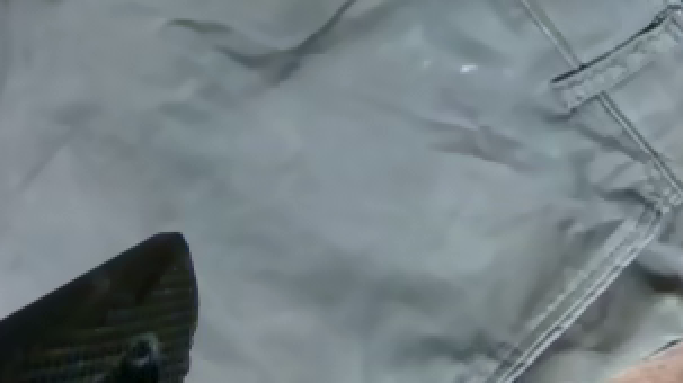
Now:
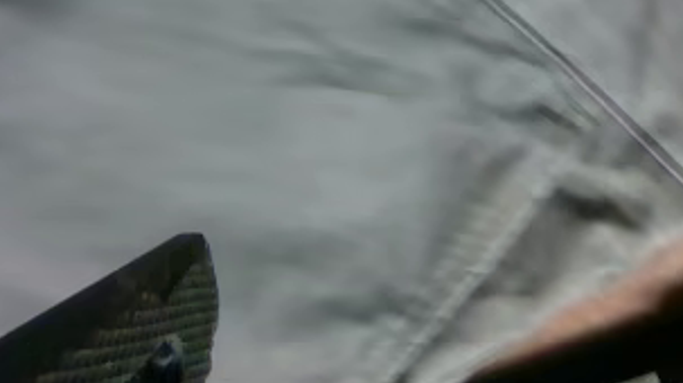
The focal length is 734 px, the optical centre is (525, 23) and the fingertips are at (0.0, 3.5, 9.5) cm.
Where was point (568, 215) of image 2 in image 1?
[644, 286]
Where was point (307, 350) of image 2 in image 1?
[409, 381]
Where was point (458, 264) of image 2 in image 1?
[547, 318]
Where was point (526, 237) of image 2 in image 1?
[605, 300]
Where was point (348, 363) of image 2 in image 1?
out of view
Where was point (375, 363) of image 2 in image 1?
out of view
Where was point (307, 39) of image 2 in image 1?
[465, 119]
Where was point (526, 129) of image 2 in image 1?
[620, 208]
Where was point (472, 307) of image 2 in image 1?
[552, 357]
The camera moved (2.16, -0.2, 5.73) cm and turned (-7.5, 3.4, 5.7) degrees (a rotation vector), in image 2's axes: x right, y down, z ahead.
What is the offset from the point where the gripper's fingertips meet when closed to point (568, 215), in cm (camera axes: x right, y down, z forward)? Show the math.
Match in image 1: (644, 286)
Lens distortion: small
Without the rotation = (644, 286) rotated by (7.5, -3.4, -5.7) degrees = (616, 170)
Disparity in x = 616 - 568 = 48 px
Pixels from centre = 616 - 525 = 91 px
Depth = (focal length * move right - pixels from centre * move ahead) / disparity = (734 * 2.16 - 91 * 5.73) / 48 = (1585.44 - 521.43) / 48 = 1064.01 / 48 = 22.2 cm
Right of the camera = (x - centre x) * depth / focal length = (568 - 525) * 22.2 / 734 = 1.3 cm
Down from the camera = (y - centre y) * depth / focal length = (215 - 23) * 22.2 / 734 = 5.8 cm
From the fingertips = (right, down, depth) - fingertips = (1.3, 5.8, 22.2) - (0.0, 3.5, 9.5) = (1.3, 2.3, 12.7) cm
Would the fingertips close on that exact spot? no
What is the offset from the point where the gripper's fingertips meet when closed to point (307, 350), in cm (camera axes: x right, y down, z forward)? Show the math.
Match in image 1: (409, 381)
Lens distortion: small
Without the rotation = (409, 381) rotated by (7.5, -3.4, -5.7) degrees = (401, 283)
Disparity in x = 401 - 307 = 94 px
Pixels from centre = 401 - 525 = -124 px
Depth = (focal length * move right - pixels from centre * move ahead) / disparity = (734 * 2.16 - (-124) * 5.73) / 94 = (1585.44 - (-710.52)) / 94 = 2295.96 / 94 = 24.4 cm
Right of the camera = (x - centre x) * depth / focal length = (307 - 525) * 24.4 / 734 = -7.2 cm
Down from the camera = (y - centre y) * depth / focal length = (350 - 23) * 24.4 / 734 = 10.9 cm
From the fingertips = (right, down, depth) - fingertips = (-7.2, 10.9, 24.4) - (0.0, 3.5, 9.5) = (-7.2, 7.4, 14.9) cm
Would the fingertips close on that exact spot? no
